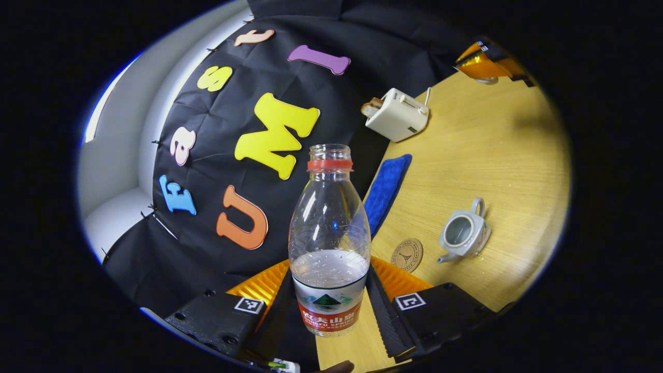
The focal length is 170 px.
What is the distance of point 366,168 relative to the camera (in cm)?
66.3

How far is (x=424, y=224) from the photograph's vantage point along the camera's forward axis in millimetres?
293

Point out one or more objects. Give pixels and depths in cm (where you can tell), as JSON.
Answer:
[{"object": "small grey teapot", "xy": [462, 234]}, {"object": "round brown coaster", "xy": [407, 255], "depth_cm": 28.7}]

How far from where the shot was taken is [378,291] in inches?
3.17

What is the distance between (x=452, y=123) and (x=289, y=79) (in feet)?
2.166

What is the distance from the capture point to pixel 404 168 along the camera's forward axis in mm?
458

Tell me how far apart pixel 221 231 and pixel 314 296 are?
80.8 cm

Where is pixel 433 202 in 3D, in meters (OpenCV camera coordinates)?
(0.215, 0.032, 0.300)

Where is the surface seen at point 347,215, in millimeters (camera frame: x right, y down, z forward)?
(10, 18, 98)

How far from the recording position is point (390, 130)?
0.511 metres

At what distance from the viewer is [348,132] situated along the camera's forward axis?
620 millimetres

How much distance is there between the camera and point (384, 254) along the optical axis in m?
0.367

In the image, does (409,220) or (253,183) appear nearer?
(409,220)

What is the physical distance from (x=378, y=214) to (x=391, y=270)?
1.250ft

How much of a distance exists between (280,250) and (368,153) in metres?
0.617

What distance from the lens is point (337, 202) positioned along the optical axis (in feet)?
0.324

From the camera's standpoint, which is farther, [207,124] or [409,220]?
[207,124]

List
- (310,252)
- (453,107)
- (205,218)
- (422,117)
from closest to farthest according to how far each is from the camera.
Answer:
(310,252) < (453,107) < (422,117) < (205,218)
